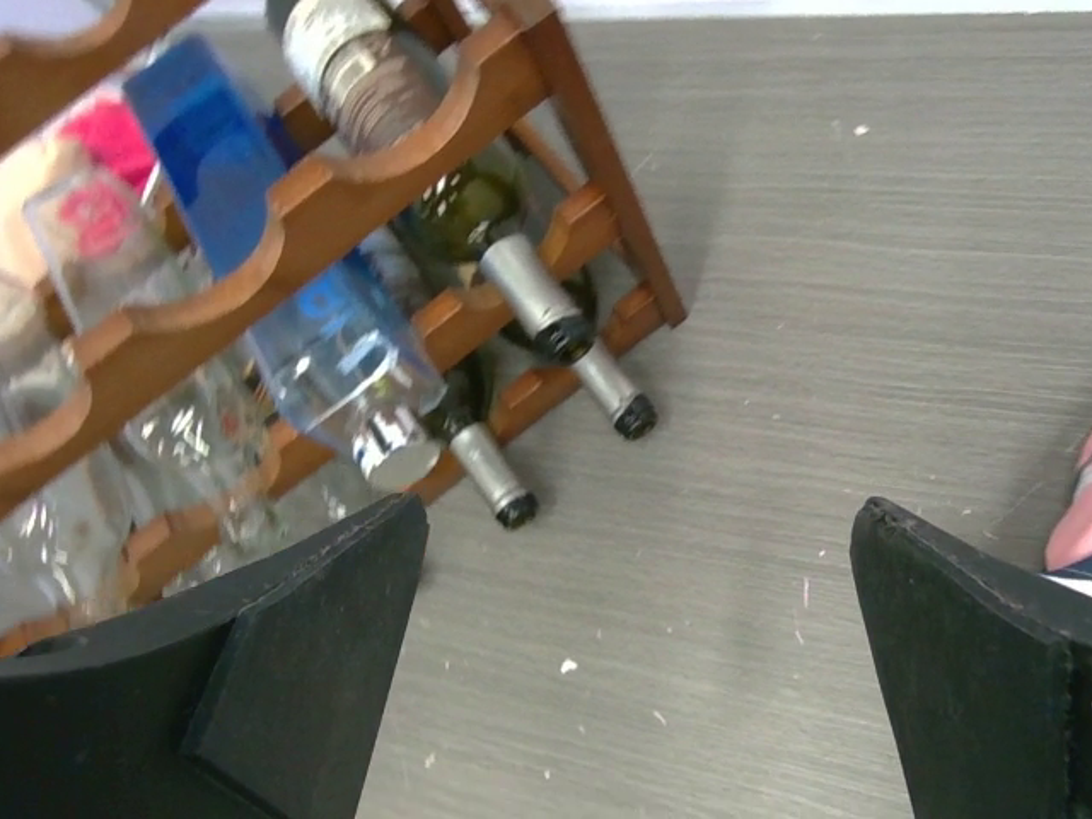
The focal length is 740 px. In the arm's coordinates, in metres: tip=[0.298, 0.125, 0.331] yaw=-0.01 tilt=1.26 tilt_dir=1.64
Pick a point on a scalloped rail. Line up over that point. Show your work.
Scalloped rail: at (60, 67)
Spot straight below the gripper: (765, 641)
Error right in the picture ≈ -0.319 m
Error up in the picture ≈ 0.269 m
Picture right, in the arm's axes = (cos(yaw), sin(yaw)) = (cos(-0.01), sin(-0.01)) = (1.000, -0.010)
Picture up, in the arm's axes = (-sin(yaw), cos(yaw)) = (0.010, 1.000)
Move = error right * picture right + error up * picture up = -0.319 * (1.000, -0.010) + 0.269 * (0.010, 1.000) = (-0.316, 0.272) m
New position = tip + move = (0.298, 0.125) + (-0.316, 0.272) = (-0.018, 0.397) m
Distance to move = sqrt((-0.316)^2 + 0.272^2) = 0.417 m
Lined up before the move (within 0.02 m)? 0.417 >= 0.02, so no
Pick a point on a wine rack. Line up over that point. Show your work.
Wine rack: at (336, 197)
Spot straight below the gripper: (765, 641)
Error right in the picture ≈ -0.133 m
Error up in the picture ≈ 0.148 m
Picture right, in the arm's axes = (cos(yaw), sin(yaw)) = (cos(-0.01), sin(-0.01)) = (1.000, -0.010)
Picture up, in the arm's axes = (-sin(yaw), cos(yaw)) = (0.010, 1.000)
Move = error right * picture right + error up * picture up = -0.133 * (1.000, -0.010) + 0.148 * (0.010, 1.000) = (-0.132, 0.149) m
New position = tip + move = (0.298, 0.125) + (-0.132, 0.149) = (0.166, 0.274) m
Distance to move = sqrt((-0.132)^2 + 0.149^2) = 0.199 m
Lined up before the move (within 0.02 m)? 0.199 >= 0.02, so no
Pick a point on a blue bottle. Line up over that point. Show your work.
Blue bottle: at (350, 376)
Spot straight below the gripper: (765, 641)
Error right in the picture ≈ -0.161 m
Error up in the picture ≈ 0.102 m
Picture right, in the arm's axes = (cos(yaw), sin(yaw)) = (cos(-0.01), sin(-0.01)) = (1.000, -0.010)
Picture up, in the arm's axes = (-sin(yaw), cos(yaw)) = (0.010, 1.000)
Move = error right * picture right + error up * picture up = -0.161 * (1.000, -0.010) + 0.102 * (0.010, 1.000) = (-0.160, 0.104) m
New position = tip + move = (0.298, 0.125) + (-0.160, 0.104) = (0.138, 0.229) m
Distance to move = sqrt((-0.160)^2 + 0.104^2) = 0.191 m
Lined up before the move (within 0.02 m)? 0.191 >= 0.02, so no
